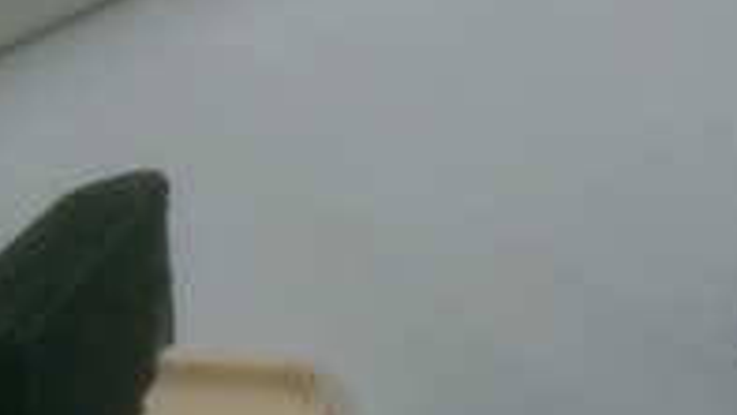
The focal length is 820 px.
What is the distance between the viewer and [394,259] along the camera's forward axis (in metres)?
0.250

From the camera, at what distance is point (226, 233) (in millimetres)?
265

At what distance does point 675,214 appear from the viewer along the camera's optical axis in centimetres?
24.9

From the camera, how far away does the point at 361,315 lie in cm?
23.6

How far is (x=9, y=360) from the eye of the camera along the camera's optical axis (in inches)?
2.46

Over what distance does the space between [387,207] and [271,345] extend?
61 mm

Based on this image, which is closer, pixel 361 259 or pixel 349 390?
pixel 349 390

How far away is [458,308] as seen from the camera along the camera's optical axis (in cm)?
23.4

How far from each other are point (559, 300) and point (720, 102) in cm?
10.7

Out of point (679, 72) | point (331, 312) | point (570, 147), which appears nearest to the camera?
point (331, 312)

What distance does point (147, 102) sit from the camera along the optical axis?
32.0 centimetres

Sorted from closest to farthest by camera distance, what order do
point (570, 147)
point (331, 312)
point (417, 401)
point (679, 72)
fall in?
point (417, 401) < point (331, 312) < point (570, 147) < point (679, 72)

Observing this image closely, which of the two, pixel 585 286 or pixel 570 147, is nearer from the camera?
pixel 585 286

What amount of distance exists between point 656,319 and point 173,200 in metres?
0.160

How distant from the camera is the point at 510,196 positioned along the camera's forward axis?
0.263 m

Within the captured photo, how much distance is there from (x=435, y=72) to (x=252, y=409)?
15.4 cm

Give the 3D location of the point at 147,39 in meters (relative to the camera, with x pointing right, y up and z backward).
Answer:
(-0.096, 0.074, -0.353)

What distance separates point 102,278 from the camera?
7.6 cm

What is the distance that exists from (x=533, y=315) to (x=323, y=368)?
60 millimetres

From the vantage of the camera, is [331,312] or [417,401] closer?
[417,401]

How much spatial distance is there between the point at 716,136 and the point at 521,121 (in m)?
0.066

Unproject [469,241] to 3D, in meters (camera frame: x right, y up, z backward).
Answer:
(0.031, -0.010, -0.252)

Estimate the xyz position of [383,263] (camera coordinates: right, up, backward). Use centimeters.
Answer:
(0.5, -1.7, -25.0)
